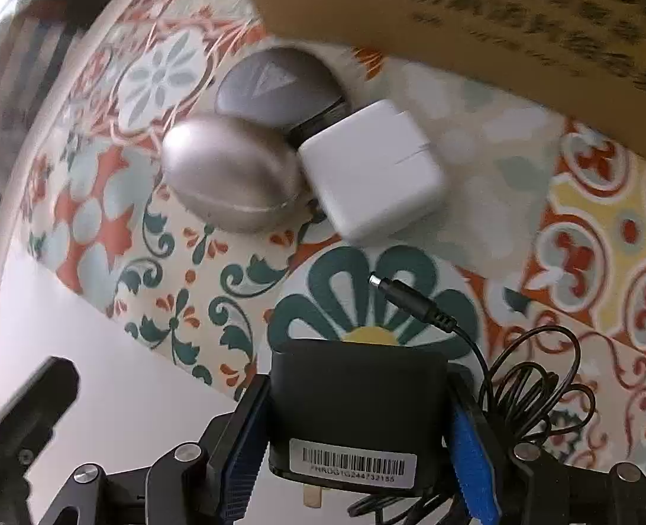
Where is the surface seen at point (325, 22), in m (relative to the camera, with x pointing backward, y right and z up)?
(-0.144, -0.002, 0.112)

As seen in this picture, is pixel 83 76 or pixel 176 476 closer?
pixel 176 476

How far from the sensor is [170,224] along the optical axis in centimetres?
17.1

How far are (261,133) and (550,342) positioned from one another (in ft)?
0.447

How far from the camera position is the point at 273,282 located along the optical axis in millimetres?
154

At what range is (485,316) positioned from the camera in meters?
0.132

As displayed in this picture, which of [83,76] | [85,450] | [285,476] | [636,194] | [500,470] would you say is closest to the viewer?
[500,470]

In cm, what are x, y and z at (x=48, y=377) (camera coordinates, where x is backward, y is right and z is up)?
(-8.5, -8.6, -3.3)

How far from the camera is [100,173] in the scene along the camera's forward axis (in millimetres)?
189

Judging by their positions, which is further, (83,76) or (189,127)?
(83,76)

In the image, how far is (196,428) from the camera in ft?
0.504

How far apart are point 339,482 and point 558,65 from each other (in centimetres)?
16.6

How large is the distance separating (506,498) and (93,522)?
85mm

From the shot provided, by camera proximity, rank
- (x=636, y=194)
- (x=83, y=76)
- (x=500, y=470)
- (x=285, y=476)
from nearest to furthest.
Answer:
(x=500, y=470), (x=285, y=476), (x=636, y=194), (x=83, y=76)

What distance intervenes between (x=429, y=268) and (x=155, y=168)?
0.487ft

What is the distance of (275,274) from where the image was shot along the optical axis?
0.504 feet

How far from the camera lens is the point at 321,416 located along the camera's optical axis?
95 mm

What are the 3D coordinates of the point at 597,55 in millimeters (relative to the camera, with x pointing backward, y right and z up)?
(-87, 95, 78)

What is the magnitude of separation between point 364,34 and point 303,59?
0.033 m

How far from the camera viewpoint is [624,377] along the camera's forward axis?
0.112 meters

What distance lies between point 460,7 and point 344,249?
107mm

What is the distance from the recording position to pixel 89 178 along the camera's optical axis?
19.2 centimetres

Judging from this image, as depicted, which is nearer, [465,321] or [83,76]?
[465,321]
